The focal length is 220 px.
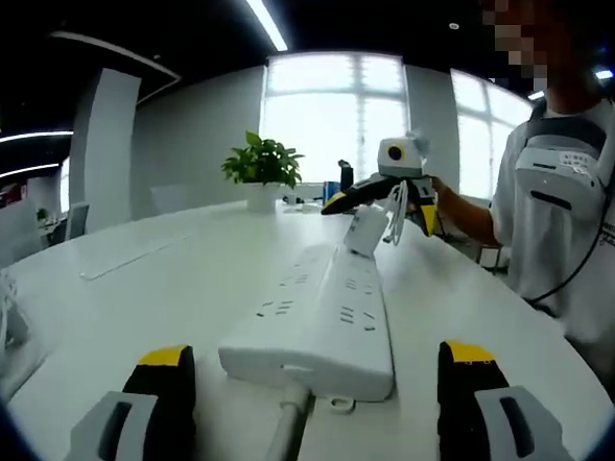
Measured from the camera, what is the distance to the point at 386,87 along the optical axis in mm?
2182

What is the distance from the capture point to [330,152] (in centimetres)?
248.7

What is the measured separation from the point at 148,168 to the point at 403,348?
370.4 centimetres

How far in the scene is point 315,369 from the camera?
85mm

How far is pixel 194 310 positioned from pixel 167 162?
327.1cm

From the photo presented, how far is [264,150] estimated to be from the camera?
3.079ft

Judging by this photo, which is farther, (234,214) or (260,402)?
(234,214)

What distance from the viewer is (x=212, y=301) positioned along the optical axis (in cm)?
19.2

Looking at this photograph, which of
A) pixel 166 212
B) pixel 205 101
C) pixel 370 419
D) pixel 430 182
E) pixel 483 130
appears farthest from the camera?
pixel 205 101

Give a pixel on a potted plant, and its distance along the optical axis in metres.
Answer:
[263,164], 0.900 metres

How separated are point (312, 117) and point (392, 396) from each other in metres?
2.77

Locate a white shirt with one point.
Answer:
(562, 224)

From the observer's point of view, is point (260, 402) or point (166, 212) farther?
point (166, 212)

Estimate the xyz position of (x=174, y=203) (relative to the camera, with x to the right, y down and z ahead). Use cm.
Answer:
(-93.7, -20.3, 136.3)

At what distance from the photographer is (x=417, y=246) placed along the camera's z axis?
0.39 metres

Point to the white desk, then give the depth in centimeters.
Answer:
(155, 287), 21.0 centimeters

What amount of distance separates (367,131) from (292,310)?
2.64 metres

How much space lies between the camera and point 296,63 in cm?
230.6

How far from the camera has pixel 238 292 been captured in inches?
8.44

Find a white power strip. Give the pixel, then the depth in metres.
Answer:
(316, 308), 0.121 metres

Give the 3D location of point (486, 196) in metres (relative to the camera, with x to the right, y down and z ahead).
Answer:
(2.254, -0.481, 2.115)

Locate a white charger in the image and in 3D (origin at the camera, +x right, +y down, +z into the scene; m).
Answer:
(364,231), at (0.069, 0.000, 0.259)
